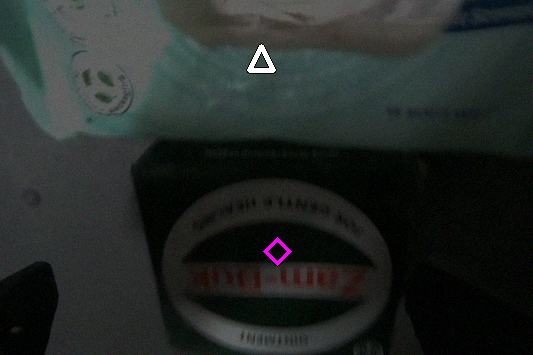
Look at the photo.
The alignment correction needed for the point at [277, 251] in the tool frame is 1.2 centimetres right and 1.5 centimetres up.
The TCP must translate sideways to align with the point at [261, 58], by 0.6 centimetres right.
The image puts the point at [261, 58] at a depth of 6.5 centimetres.
